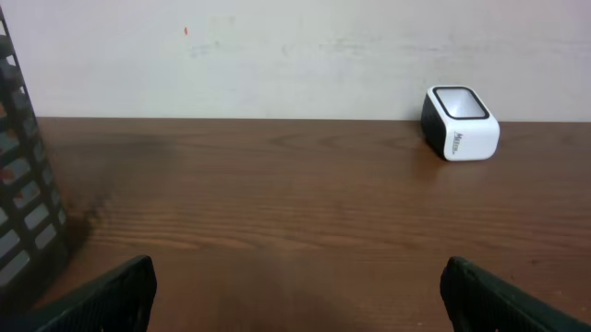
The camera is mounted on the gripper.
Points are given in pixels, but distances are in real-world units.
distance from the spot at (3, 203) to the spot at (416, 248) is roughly thirty-seven centimetres
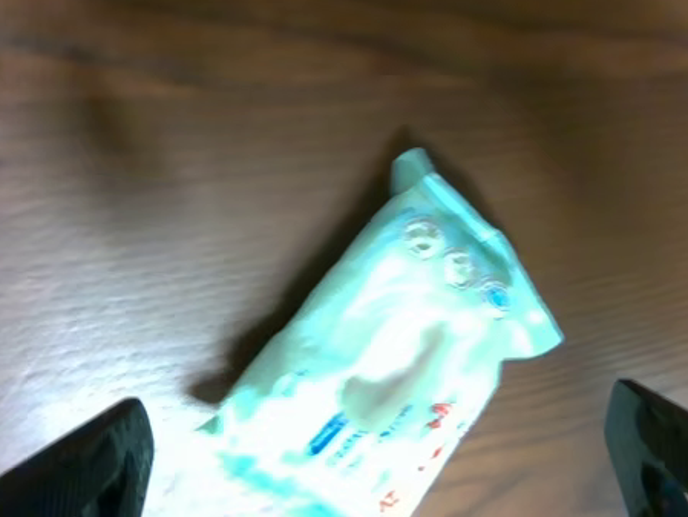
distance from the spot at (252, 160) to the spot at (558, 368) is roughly seventeen centimetres
